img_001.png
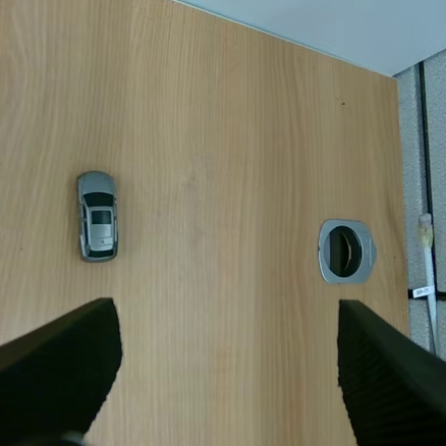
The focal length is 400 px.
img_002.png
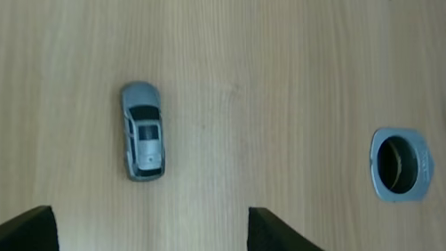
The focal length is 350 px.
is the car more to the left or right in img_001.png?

left

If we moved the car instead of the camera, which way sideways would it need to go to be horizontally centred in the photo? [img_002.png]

right

